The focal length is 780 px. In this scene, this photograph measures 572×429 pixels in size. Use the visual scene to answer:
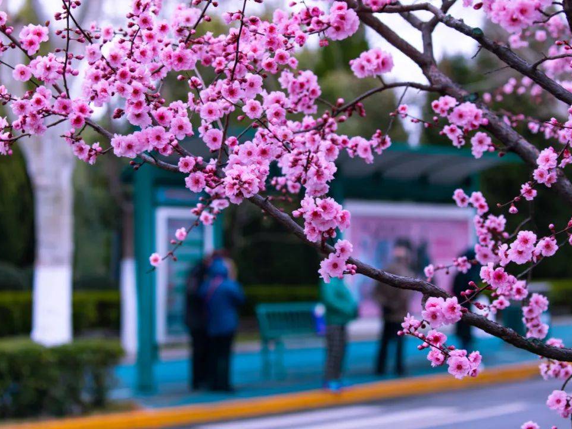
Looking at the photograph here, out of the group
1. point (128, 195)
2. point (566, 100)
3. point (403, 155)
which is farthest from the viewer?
point (128, 195)

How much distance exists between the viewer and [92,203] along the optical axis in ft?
77.5

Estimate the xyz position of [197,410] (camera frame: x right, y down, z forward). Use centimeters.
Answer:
(-99, 219, 869)

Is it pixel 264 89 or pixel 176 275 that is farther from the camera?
pixel 176 275

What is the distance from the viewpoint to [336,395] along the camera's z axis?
31.9ft

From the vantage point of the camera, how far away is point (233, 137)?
295 centimetres

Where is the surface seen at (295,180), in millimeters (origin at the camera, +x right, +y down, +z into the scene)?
(41, -141, 3262)

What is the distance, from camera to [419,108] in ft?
70.6

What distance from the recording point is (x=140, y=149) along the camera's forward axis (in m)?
2.61

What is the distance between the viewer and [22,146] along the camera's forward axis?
9.74 m

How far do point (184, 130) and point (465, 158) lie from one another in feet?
31.2

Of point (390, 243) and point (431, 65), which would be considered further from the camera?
point (390, 243)

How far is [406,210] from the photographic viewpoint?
12981mm

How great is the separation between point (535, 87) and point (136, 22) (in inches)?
123

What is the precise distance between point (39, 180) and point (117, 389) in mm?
2908

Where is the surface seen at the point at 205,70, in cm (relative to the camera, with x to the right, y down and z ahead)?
(-155, -278, 1497)

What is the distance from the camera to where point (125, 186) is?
20100 mm

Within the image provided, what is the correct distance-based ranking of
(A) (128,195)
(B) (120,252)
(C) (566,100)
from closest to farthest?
(C) (566,100)
(A) (128,195)
(B) (120,252)

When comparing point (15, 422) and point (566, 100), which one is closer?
point (566, 100)

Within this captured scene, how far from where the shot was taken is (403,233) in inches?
516

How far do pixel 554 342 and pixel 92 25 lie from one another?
241cm

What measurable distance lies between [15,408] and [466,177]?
26.4 ft

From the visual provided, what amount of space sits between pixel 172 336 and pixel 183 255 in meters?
1.19
